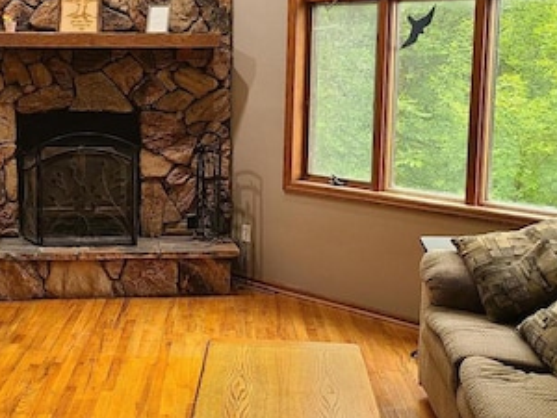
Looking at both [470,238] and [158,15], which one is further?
[158,15]

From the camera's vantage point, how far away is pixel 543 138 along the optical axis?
4314 mm

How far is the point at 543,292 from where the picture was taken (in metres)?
3.33

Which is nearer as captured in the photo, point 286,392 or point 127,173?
point 286,392

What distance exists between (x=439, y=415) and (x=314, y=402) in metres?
1.04

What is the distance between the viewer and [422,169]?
4.79 m

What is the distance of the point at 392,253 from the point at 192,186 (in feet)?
4.56

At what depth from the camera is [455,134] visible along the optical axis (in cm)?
463

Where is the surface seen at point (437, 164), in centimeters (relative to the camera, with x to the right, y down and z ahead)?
(85, -25, 472)

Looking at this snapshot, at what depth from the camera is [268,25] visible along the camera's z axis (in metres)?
5.15

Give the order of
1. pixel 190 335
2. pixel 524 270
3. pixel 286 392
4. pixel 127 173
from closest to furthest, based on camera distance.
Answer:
pixel 286 392 < pixel 524 270 < pixel 190 335 < pixel 127 173

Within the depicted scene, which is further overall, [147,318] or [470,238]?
[147,318]

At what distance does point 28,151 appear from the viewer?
17.3 ft

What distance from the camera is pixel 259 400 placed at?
257cm

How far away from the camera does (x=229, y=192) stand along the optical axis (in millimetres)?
5476

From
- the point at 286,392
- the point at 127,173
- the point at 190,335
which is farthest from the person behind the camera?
the point at 127,173

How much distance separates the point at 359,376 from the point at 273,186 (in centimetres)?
258

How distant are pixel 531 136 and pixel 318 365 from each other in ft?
6.70

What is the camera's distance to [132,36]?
16.3 feet

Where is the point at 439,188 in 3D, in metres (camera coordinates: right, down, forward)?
(0.86, -0.12, 4.72)

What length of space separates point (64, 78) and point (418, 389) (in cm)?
286

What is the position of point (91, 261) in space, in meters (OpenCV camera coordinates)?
(-1.12, 0.31, 5.06)

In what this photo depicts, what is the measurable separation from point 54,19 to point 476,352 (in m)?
3.36
